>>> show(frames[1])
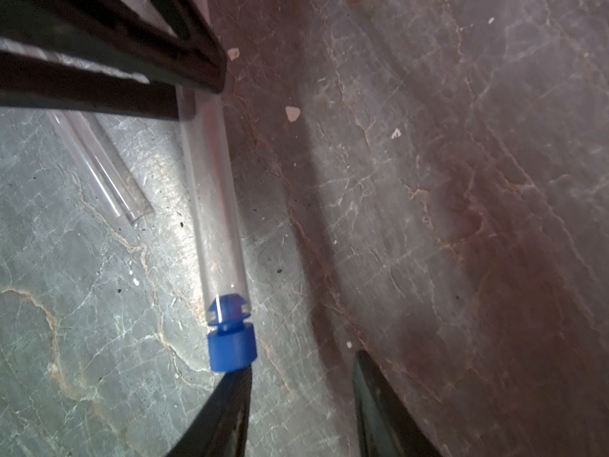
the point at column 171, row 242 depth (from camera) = 5.8 inches
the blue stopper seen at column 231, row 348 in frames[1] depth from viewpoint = 3.2 inches
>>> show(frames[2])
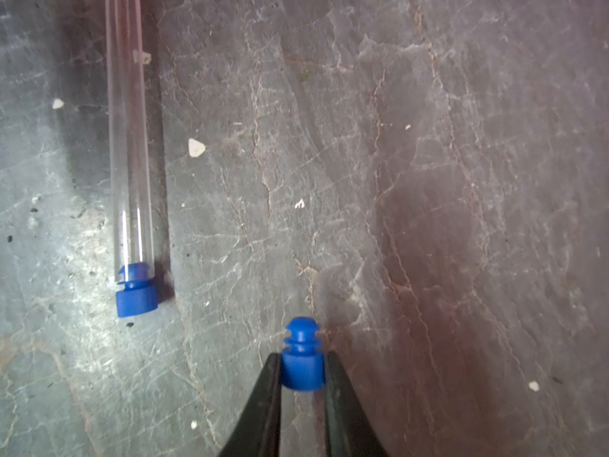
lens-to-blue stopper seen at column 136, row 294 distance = 4.2 inches
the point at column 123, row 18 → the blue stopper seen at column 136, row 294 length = 5.0 inches
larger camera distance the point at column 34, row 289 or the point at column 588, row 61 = the point at column 588, row 61
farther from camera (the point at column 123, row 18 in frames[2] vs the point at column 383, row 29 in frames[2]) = the point at column 383, row 29 in frames[2]
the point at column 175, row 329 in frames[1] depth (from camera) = 5.8 inches
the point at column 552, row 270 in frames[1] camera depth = 5.6 inches
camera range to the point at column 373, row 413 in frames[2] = 5.6 inches
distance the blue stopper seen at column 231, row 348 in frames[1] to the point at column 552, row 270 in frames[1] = 6.7 inches
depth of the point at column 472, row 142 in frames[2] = 6.5 inches
